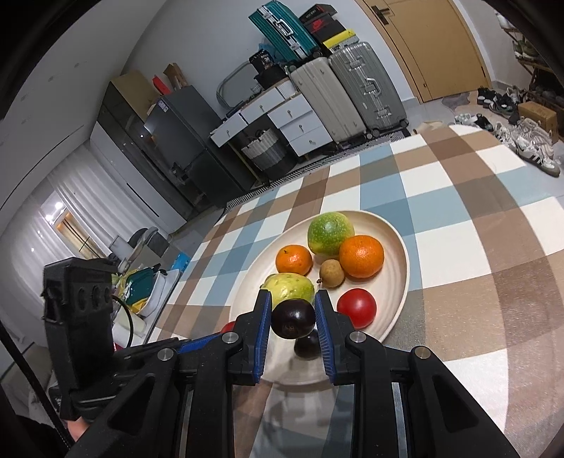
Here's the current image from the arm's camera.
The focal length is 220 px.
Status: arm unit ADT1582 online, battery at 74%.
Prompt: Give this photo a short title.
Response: Robot gripper at the fruit plate

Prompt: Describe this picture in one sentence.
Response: A black robot gripper holds a dark round fruit above a pale plate of assorted fruit on a checked tablecloth, with suitcases and shoes in the room behind.

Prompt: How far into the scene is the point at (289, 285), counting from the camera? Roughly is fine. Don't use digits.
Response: Nineteen centimetres

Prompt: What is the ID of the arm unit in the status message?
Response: ADT1582

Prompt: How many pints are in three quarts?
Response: Six pints

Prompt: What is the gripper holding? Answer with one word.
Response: Fruit

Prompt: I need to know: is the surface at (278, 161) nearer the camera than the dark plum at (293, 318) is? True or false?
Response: False

